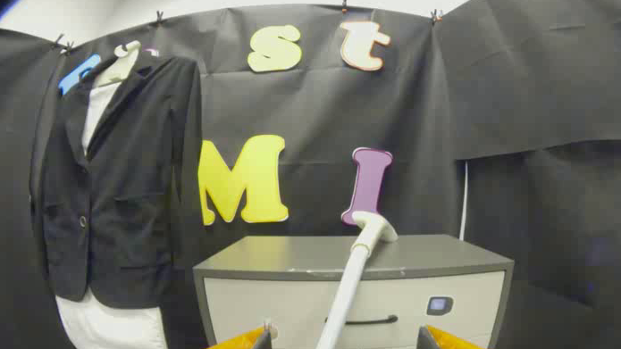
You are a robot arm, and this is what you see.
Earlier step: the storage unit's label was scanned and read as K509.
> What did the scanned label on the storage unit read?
K509
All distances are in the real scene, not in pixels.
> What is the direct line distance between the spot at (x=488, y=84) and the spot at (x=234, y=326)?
~95.6 centimetres
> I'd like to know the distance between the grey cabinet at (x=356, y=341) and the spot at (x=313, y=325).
~7.2 centimetres
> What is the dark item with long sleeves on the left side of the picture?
It is a dark suit jacket or blazer on a hanger.
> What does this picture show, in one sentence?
It shows a robot gripper's view of a grey cabinet, a hanging dark jacket and colourful letters on a black backdrop.
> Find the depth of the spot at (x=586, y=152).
~44.3 centimetres
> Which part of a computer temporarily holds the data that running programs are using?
Random-access memory, or RAM, temporarily holds that data.
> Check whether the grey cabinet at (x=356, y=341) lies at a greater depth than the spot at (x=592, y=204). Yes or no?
No
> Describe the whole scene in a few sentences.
A low grey cabinet with a pale front stands before a black fabric backdrop decorated with colourful letters. A dark jacket hangs on the left over something white, and a white stick-like object with an angled end reaches toward the cabinet top. Orange-yellow gripper tips show at the bottom edge.
